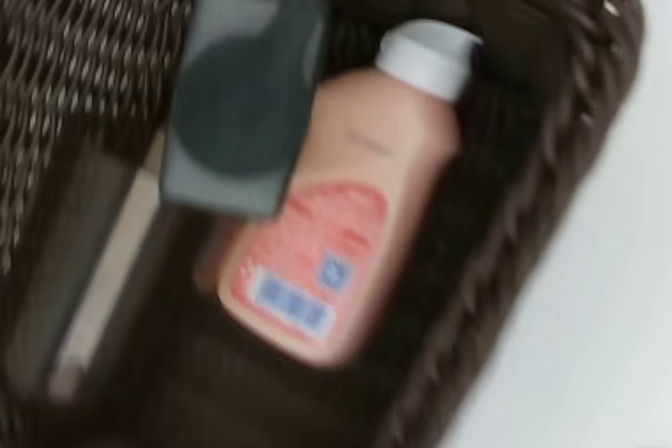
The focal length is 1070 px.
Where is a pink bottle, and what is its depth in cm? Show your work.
Location: (306, 278)
Opposite edges: (272, 343), (444, 23)
Span in pixels = √((444 − 272)² + (343 − 23)²) = 363 px
True span ≈ 11.1 cm
Distance from the camera = focal length × true span ÷ span in pixels = 1070 × 11.1 ÷ 363 = 32.7 cm
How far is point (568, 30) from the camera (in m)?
0.258
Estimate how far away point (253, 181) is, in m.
0.326
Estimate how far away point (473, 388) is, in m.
0.267
